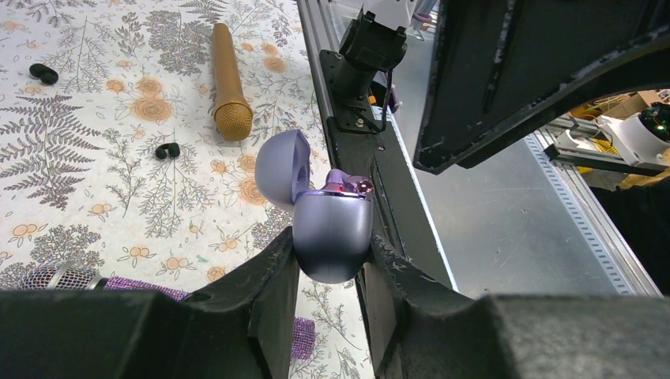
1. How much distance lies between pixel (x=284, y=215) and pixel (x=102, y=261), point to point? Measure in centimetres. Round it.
19 cm
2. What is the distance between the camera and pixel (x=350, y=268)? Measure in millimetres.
112 mm
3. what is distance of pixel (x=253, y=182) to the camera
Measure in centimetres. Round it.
43 cm
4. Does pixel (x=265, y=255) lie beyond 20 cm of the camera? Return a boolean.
false
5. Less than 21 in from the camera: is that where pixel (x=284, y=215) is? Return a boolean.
true
